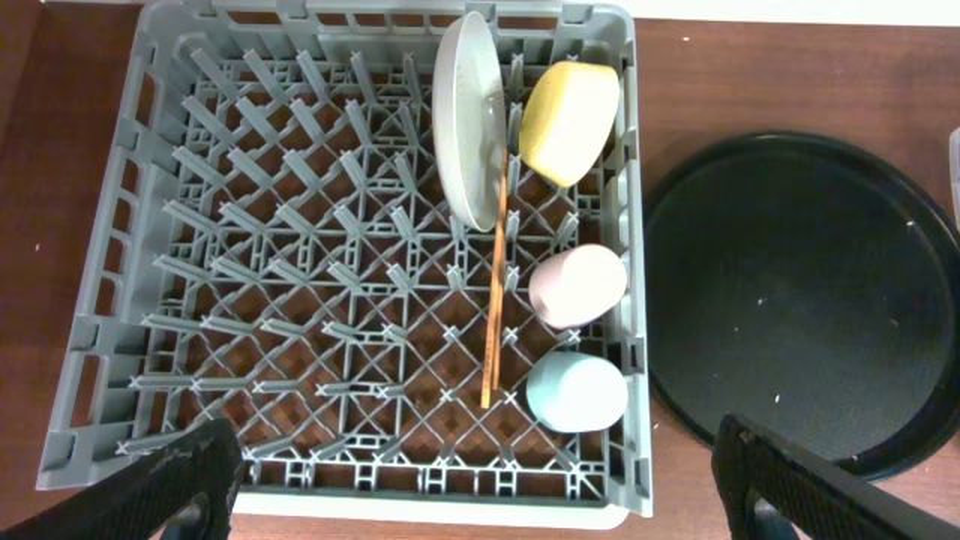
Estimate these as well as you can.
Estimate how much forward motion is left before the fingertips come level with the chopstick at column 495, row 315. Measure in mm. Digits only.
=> 339
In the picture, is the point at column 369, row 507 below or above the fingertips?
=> below
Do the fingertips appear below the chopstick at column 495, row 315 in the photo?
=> yes
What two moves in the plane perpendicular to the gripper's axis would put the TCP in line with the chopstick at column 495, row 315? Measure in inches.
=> 0.6 to the right, 7.0 down
